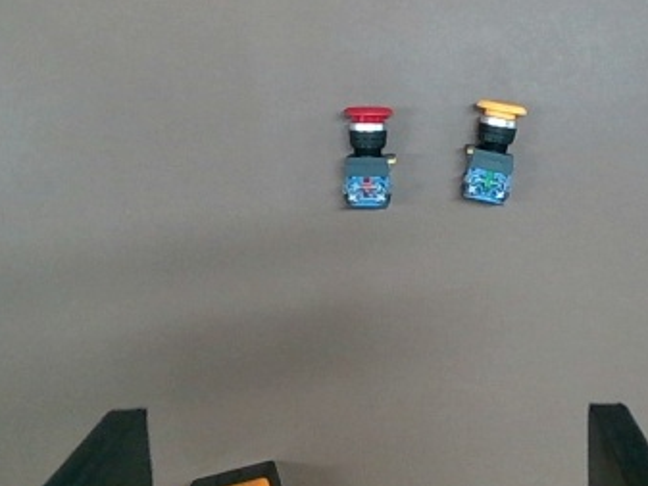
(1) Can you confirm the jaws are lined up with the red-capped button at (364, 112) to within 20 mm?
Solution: No.
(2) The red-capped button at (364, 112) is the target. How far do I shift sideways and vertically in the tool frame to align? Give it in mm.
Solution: 26 left / 40 up
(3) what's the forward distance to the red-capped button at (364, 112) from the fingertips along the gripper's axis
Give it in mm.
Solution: 415
